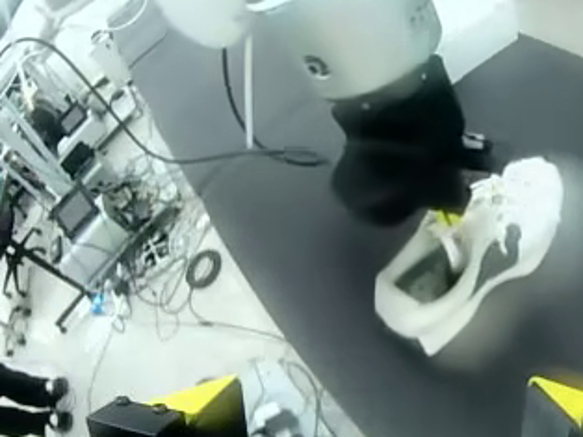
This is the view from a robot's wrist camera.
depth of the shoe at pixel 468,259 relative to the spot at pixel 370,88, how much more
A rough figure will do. 154 millimeters.
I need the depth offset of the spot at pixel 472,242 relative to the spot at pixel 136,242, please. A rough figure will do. -1657 millimeters.
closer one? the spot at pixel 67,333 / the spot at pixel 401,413 The spot at pixel 401,413.
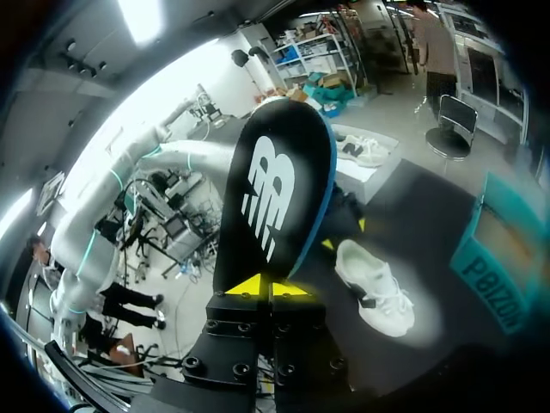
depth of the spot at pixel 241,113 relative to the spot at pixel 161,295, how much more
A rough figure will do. 2610 millimeters.
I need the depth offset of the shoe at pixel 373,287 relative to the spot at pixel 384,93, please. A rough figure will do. -2181 millimeters.
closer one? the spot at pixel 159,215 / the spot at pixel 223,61 The spot at pixel 159,215.
